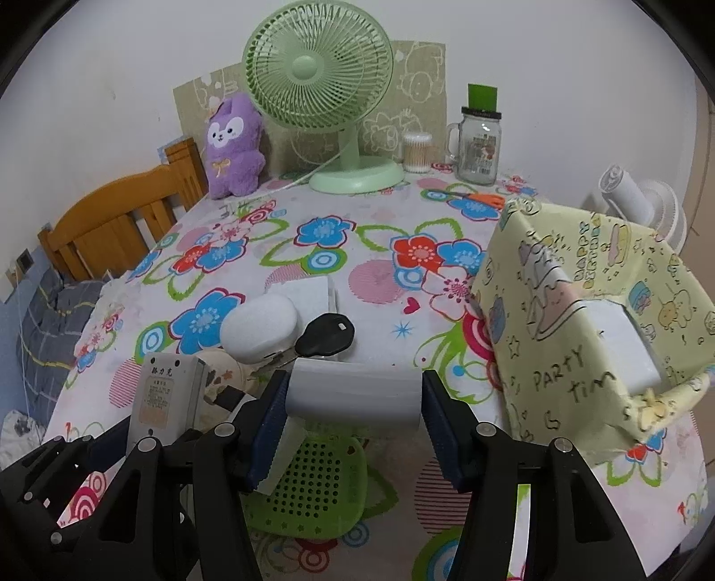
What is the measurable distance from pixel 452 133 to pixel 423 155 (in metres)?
0.120

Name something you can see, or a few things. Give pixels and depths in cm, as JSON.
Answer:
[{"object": "white power adapter", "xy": [355, 393], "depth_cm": 10.5}, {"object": "white oval case", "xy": [259, 329], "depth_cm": 16.2}, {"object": "green fan", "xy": [320, 90], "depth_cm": 27.1}, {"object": "black key fob", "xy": [325, 334], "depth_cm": 17.1}]

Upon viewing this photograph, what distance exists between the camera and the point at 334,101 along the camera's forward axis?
0.286 m

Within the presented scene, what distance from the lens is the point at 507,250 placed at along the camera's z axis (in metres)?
0.148

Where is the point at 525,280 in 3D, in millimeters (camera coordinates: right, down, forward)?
(91, -14, 127)

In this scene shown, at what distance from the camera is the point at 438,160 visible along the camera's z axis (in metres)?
0.521

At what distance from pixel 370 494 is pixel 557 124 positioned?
774mm

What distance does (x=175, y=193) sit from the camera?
557 millimetres

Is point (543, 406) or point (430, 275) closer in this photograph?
point (543, 406)

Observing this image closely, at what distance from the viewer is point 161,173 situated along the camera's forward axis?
0.485 metres

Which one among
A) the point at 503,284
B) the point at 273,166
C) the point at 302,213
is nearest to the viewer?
the point at 503,284

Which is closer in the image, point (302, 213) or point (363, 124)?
point (302, 213)

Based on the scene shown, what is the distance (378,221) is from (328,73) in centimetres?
21.3

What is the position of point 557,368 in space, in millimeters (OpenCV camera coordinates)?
(86, 26, 92)

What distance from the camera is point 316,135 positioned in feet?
1.638

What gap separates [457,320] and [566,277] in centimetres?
12.0

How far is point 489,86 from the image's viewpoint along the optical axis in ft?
0.982

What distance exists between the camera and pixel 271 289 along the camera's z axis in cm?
21.7
